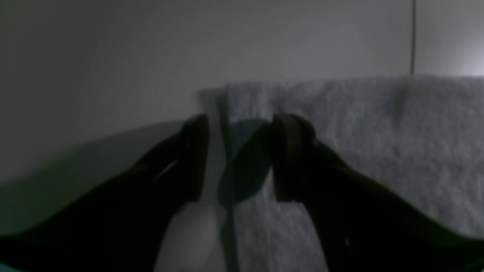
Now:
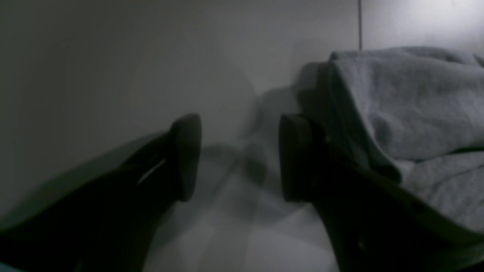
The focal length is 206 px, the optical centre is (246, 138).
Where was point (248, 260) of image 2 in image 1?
out of view
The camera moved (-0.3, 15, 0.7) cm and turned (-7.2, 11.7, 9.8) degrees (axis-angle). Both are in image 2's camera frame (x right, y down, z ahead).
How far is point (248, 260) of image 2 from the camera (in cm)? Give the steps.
Match in image 1: out of view, so can't triangulate
Estimated depth ~ 13.4 cm
